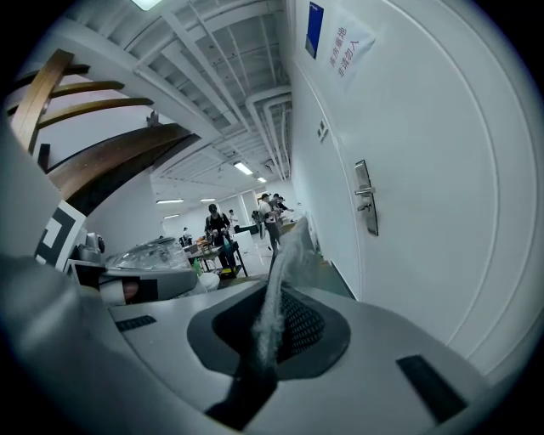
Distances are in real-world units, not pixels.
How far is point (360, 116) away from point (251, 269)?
That's roughly 300 centimetres.
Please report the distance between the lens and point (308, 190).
217 centimetres.
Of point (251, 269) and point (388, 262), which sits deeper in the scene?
It would be point (251, 269).
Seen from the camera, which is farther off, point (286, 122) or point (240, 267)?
Farther: point (240, 267)
